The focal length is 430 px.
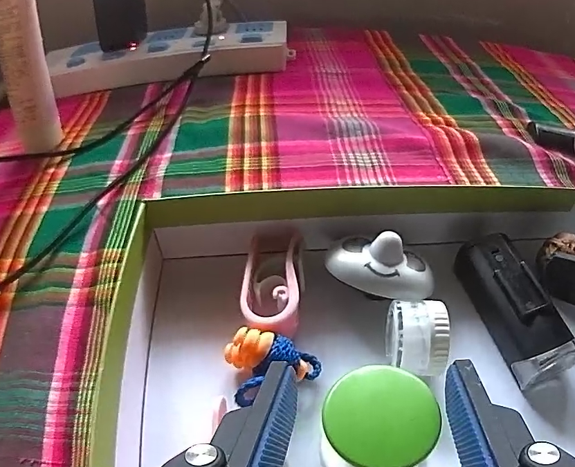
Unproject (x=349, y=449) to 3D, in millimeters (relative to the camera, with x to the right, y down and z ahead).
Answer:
(14, 56, 100)

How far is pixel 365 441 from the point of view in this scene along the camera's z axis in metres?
0.100

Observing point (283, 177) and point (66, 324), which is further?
point (283, 177)

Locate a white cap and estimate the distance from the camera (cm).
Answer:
(418, 333), 13.1 cm

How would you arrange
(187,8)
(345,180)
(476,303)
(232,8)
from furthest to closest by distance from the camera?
(187,8), (232,8), (345,180), (476,303)

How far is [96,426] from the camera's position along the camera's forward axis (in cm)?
10.2

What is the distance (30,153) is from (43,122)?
0.027 m

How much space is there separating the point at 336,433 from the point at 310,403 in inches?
1.53

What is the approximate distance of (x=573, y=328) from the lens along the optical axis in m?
0.154

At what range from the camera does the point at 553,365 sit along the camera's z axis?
0.128m

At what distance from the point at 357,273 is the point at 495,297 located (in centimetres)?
5.5

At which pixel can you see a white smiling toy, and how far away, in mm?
(380,260), 157 mm

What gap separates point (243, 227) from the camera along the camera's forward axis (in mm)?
178

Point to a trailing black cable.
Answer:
[24,162]

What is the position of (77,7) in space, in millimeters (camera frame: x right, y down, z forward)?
(-266, -270, 419)

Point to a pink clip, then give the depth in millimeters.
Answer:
(270, 284), 160 millimeters

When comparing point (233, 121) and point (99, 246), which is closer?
point (99, 246)

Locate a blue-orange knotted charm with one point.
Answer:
[270,353]

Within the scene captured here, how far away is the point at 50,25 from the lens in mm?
424

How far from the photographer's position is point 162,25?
0.452 m

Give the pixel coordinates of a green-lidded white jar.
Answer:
[380,416]

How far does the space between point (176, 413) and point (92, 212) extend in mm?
129

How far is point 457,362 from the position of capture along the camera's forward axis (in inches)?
4.16
